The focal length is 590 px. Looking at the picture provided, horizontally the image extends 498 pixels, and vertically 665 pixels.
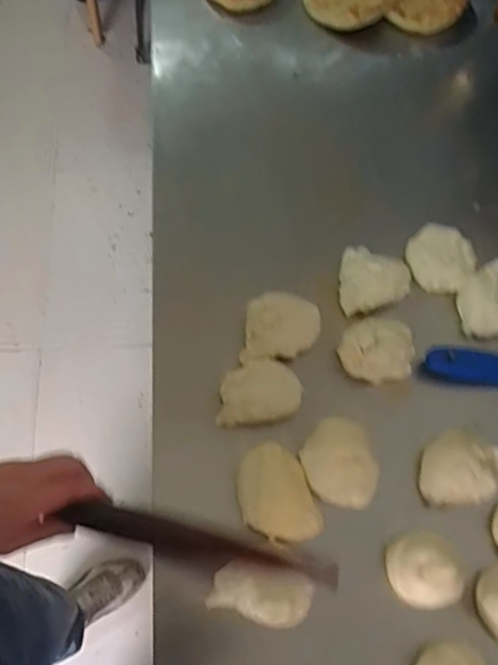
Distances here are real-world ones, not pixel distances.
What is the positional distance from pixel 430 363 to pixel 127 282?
1.180 m

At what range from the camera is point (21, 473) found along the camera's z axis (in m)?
0.524

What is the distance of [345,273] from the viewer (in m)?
0.706

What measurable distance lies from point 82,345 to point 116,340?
0.103m

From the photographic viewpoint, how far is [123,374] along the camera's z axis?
169.2 cm

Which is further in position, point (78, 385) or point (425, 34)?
point (78, 385)

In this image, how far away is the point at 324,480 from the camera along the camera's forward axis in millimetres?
603

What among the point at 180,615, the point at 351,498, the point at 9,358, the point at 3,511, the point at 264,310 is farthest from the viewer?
the point at 9,358

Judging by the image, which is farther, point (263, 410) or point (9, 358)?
point (9, 358)

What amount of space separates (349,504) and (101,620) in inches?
39.62

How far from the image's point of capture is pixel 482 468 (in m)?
0.594

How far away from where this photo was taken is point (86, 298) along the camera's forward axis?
172.5 cm

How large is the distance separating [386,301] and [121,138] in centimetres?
133.6

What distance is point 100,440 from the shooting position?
1703mm

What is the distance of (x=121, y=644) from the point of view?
131.5 centimetres

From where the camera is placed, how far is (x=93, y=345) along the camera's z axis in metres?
1.681

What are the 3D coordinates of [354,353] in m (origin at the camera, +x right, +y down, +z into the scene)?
(0.116, 0.024, 0.658)

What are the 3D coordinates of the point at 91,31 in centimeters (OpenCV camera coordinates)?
(-54.4, -102.8, 207.1)

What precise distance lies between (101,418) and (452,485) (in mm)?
1293

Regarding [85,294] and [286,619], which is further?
[85,294]

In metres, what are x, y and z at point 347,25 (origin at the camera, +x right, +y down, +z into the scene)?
(0.138, -0.432, 0.875)

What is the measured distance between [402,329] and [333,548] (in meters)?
0.381

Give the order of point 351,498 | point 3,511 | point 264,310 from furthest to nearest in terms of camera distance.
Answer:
point 264,310 > point 351,498 > point 3,511
